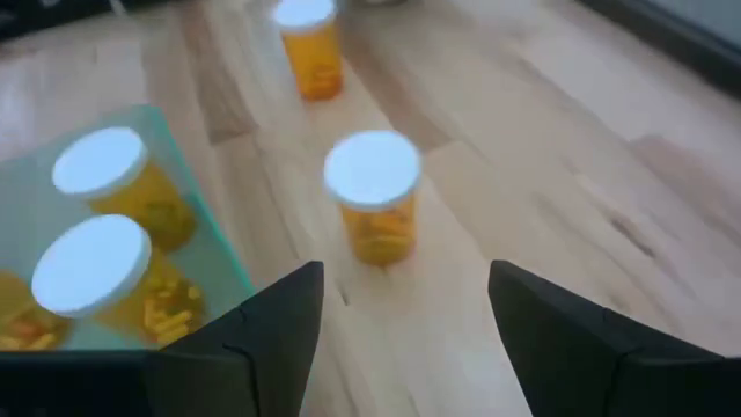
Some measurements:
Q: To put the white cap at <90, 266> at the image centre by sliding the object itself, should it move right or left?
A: right
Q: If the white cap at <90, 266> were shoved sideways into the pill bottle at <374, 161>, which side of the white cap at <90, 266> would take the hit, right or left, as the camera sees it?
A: right
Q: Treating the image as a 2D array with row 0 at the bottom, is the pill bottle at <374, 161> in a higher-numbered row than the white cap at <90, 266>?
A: yes
